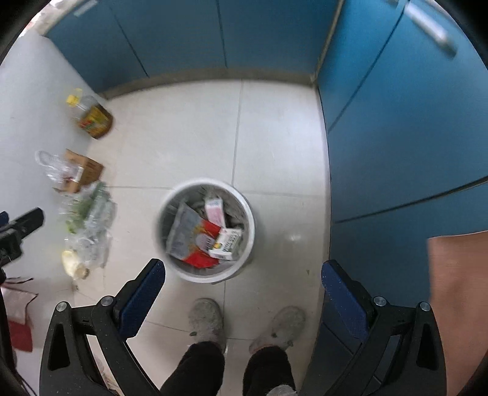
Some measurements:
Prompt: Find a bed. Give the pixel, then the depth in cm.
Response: I'd need a view that shows the bed, and this one doesn't.

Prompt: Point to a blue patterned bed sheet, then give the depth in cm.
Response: This photo doesn't show any blue patterned bed sheet.

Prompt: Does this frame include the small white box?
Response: yep

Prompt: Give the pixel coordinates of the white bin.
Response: (248, 213)

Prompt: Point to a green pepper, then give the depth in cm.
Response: I can't spot any green pepper.

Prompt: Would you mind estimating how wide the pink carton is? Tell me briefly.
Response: Measured across, the pink carton comes to 5.3 cm.

